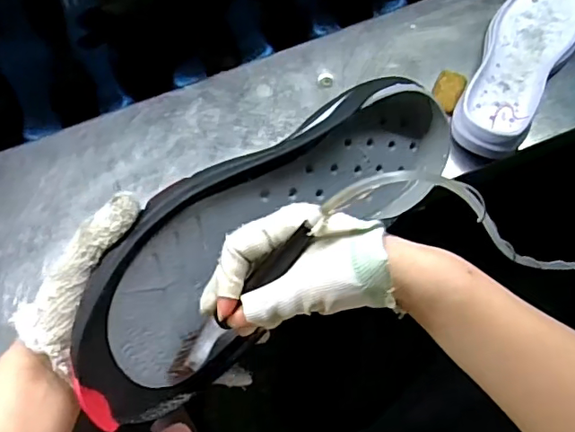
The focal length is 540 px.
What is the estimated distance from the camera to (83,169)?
0.621 meters

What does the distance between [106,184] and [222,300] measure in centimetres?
32.9

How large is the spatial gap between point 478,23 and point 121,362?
55.5 cm

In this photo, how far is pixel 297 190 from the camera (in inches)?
16.56

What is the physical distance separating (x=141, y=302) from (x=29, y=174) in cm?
33.4

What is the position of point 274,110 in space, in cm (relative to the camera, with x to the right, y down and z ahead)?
(-1.4, -12.0, 63.2)

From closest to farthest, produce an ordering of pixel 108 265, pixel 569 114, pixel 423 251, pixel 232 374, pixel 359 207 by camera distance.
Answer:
pixel 423 251, pixel 108 265, pixel 232 374, pixel 359 207, pixel 569 114

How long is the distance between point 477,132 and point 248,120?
0.254m

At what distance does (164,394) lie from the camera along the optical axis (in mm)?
378

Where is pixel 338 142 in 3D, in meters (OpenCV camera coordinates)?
(0.041, -0.058, 0.429)

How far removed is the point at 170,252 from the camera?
0.379 m

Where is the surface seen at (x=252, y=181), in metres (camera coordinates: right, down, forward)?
(-0.024, -0.024, 0.398)

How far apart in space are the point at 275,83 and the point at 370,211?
0.845 feet

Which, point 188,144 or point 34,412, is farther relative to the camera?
point 188,144

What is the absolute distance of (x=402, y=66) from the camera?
646 millimetres

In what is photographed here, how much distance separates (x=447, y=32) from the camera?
655mm

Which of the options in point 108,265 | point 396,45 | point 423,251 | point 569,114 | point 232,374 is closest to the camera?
point 423,251

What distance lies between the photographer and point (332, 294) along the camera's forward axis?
30.7 cm

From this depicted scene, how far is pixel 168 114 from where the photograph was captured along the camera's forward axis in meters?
0.647

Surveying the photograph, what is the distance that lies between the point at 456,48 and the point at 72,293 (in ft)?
1.672

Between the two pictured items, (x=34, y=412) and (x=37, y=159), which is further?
(x=37, y=159)

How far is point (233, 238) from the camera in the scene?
1.116 ft

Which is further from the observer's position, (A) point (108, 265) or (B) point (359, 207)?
(B) point (359, 207)
